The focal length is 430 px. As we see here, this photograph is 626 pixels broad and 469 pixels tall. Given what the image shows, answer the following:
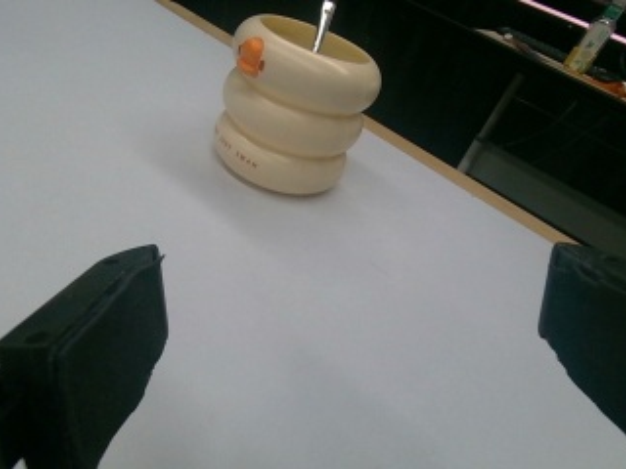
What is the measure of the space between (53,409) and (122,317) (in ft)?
0.060

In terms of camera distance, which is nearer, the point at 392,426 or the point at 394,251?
the point at 392,426

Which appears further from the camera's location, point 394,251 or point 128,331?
point 394,251

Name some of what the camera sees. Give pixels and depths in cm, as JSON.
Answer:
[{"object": "holder", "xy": [298, 106], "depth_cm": 26.6}, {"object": "bottle", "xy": [593, 34], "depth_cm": 112.5}]

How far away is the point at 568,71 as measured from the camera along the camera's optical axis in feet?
3.642

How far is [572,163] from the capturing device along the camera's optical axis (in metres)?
1.591

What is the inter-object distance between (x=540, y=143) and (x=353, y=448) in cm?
174.5

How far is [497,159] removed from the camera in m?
1.697

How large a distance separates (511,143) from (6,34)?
1696 mm

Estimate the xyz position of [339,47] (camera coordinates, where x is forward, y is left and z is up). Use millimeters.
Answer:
(321, -20, 141)

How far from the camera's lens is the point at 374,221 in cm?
32.6

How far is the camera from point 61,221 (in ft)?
0.719

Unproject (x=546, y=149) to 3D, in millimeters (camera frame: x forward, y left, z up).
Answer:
(1624, -901, 328)

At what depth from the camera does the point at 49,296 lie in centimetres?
18.3

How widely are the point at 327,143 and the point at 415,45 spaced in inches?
76.05

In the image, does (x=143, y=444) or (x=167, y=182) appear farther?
(x=167, y=182)

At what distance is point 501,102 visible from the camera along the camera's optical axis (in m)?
1.569

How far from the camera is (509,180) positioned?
170.1 centimetres
